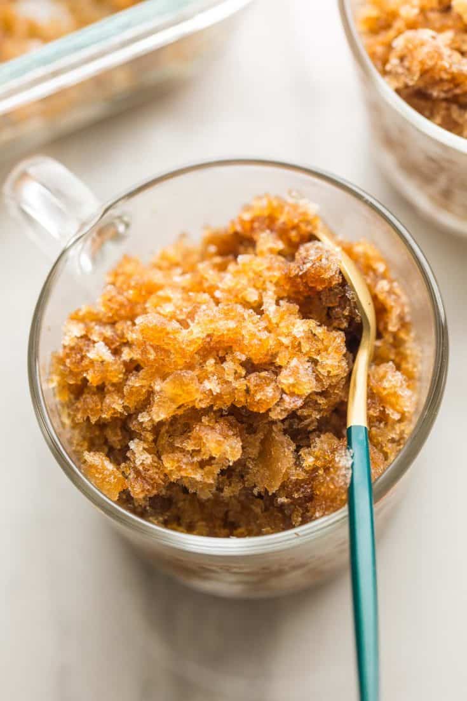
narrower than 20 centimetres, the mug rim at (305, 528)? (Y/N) Y
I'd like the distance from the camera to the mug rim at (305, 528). approx. 25.8 centimetres
